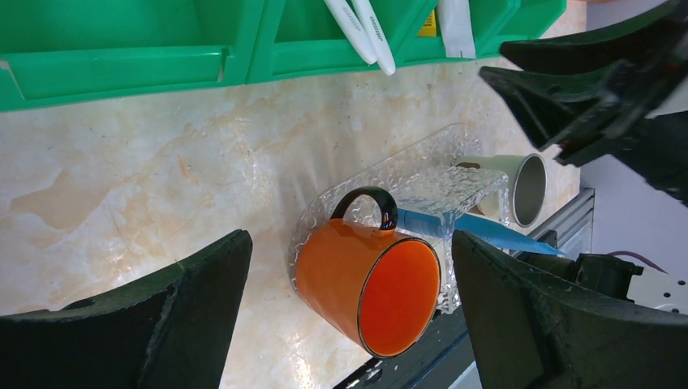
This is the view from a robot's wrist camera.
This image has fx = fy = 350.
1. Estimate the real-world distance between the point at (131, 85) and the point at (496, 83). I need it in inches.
9.6 inches
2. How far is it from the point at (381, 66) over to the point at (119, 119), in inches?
6.8 inches
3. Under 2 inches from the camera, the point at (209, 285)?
No
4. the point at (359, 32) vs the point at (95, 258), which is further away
The point at (359, 32)
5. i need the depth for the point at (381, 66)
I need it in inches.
10.0 inches
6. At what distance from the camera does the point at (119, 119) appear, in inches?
8.0 inches
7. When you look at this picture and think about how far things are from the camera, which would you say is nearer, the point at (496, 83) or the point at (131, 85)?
The point at (131, 85)
